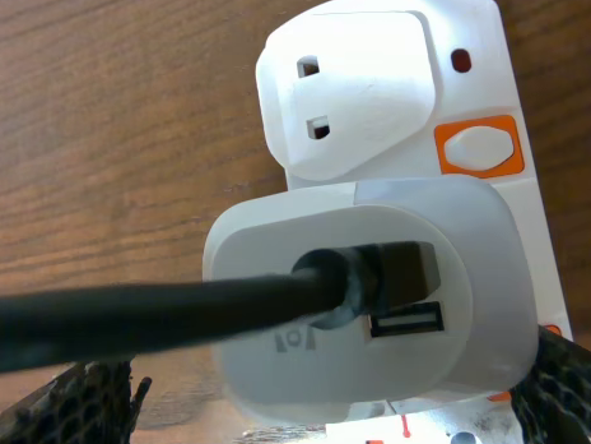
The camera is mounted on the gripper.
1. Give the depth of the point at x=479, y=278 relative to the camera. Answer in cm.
7.4 cm.
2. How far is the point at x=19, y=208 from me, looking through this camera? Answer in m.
0.193 m.
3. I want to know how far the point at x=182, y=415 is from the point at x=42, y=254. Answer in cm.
9.6 cm.
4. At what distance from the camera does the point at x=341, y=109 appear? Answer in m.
0.112 m.
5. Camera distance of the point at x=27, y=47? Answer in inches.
7.7 in.
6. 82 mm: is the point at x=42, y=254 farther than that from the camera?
Yes.
